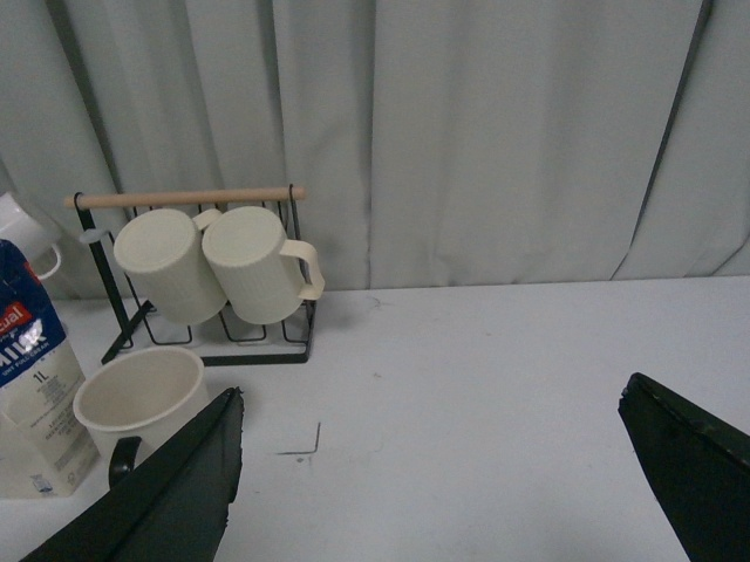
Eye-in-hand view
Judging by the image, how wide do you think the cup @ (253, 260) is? 3.2 inches
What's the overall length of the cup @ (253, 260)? 4.6 inches
